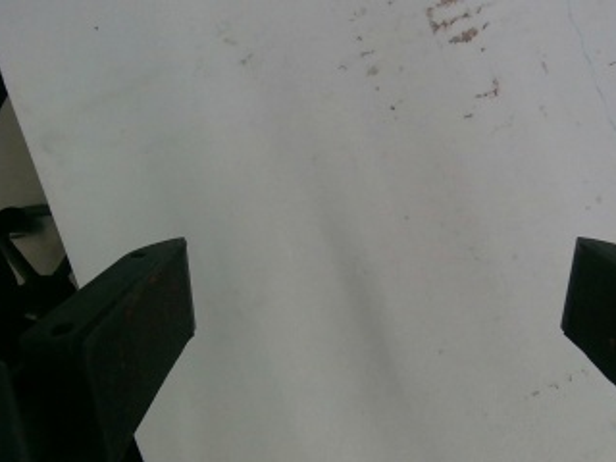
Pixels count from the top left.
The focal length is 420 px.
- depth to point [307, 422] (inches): 9
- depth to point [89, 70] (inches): 9
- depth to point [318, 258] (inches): 9
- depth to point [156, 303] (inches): 3
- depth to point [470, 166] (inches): 9
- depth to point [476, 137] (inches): 9
